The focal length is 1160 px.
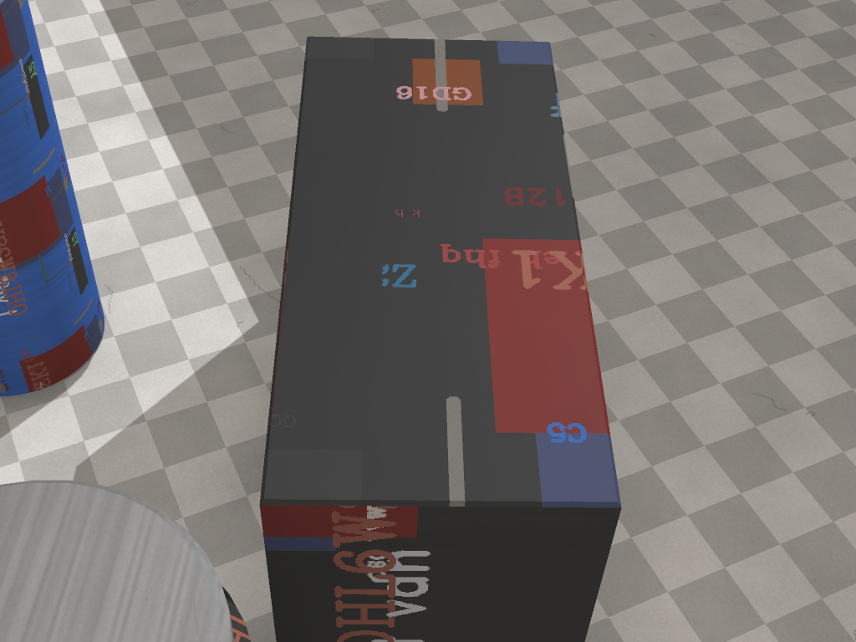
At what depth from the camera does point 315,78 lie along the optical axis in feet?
1.034

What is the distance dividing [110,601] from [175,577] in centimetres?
1.1

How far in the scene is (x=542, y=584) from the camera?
0.244 meters

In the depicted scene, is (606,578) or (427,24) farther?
(427,24)

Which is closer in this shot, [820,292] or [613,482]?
[613,482]

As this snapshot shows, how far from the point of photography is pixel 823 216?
0.429 m

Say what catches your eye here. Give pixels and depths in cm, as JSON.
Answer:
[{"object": "box", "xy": [435, 357], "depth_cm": 24.8}]

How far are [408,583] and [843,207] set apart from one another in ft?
0.872

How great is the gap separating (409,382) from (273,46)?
0.942ft

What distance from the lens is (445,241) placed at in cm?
27.3

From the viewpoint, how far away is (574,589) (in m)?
0.246

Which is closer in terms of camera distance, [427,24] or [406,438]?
[406,438]

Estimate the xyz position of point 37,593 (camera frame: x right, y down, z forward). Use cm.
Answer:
(-6.7, 4.7, 20.0)

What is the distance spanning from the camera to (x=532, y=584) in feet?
0.801

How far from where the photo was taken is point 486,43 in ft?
1.082

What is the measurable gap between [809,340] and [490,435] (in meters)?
0.191

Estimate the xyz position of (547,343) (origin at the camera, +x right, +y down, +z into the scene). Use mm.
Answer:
(26, 5, 252)

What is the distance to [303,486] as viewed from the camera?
0.224 metres
